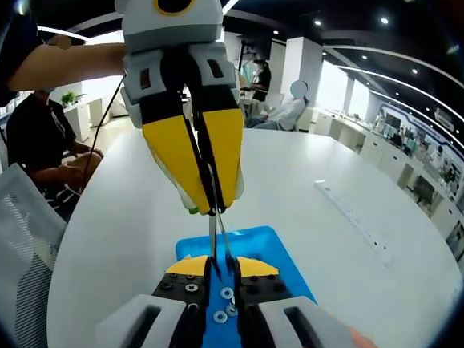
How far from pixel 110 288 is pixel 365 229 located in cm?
48.1

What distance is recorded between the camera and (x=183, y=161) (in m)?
0.072

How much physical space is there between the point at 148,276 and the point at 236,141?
201 millimetres

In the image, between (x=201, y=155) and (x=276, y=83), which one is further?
(x=276, y=83)

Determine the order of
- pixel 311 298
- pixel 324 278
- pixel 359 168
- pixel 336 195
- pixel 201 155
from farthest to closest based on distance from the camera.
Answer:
1. pixel 359 168
2. pixel 336 195
3. pixel 324 278
4. pixel 311 298
5. pixel 201 155

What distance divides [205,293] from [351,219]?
1.257 ft

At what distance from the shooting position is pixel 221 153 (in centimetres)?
7.7

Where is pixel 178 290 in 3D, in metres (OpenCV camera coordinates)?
(-0.025, 0.054, 0.063)

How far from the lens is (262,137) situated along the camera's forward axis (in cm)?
68.7

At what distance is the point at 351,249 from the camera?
0.773 feet

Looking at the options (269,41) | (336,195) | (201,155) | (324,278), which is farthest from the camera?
(269,41)

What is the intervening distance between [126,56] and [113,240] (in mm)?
244

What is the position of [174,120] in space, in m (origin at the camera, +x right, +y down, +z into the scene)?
(-0.027, -0.026, 0.076)

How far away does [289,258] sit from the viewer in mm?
167

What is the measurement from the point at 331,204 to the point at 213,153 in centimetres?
37.8

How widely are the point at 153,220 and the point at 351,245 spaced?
36.5 centimetres

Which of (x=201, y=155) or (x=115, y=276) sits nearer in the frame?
(x=201, y=155)

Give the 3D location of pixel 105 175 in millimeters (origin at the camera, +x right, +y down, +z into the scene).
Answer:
(-308, 1, 330)

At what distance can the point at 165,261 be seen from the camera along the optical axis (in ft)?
0.637

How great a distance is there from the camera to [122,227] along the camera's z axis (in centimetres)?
22.4

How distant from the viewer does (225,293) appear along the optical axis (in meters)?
0.167

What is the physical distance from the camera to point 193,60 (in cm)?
9.8

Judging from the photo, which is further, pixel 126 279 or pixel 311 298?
pixel 126 279
